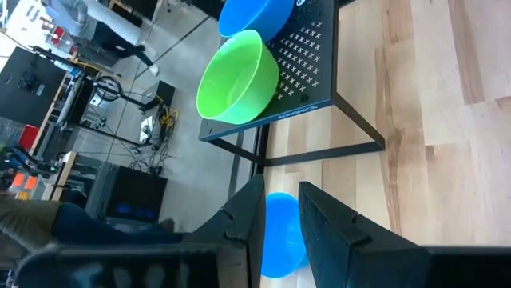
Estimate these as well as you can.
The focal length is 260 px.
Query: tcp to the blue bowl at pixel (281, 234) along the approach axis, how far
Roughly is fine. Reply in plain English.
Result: In the pointing direction, the distance still to close between the jaws and the blue bowl at pixel (281, 234) is 10in.
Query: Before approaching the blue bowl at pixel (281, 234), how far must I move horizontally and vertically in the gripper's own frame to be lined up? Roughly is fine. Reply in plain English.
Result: Aligning the claw with the blue bowl at pixel (281, 234) in gripper coordinates takes 1in to the right and 9in down.
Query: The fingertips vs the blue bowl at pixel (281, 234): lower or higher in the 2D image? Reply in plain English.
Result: In the 2D image, the fingertips appear higher than the blue bowl at pixel (281, 234).
